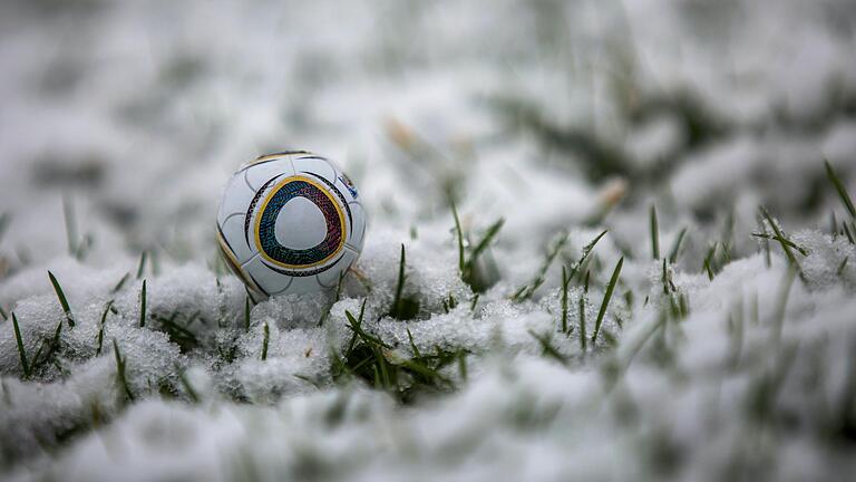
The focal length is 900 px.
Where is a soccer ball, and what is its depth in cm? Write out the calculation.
Position in the image: (290, 223)
Endpoints: (220, 241), (361, 205)
Size in the image = √((361 − 220)² + (241 − 205)²) = 146 px
Real size ≈ 4.4 cm
Depth = focal length × real size / size in the image = 900 × 4.4 / 146 = 27.1 cm
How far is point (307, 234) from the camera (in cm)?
26.7
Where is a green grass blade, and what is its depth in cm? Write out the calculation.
Position in the image: (606, 298)
Endpoints: (592, 344), (621, 257)
Size in the image = √((621 − 592)² + (344 − 257)²) = 92 px
Real size ≈ 2.7 cm
Depth = focal length × real size / size in the image = 900 × 2.7 / 92 = 26.4 cm
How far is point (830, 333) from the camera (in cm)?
22.2
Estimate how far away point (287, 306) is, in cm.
27.5
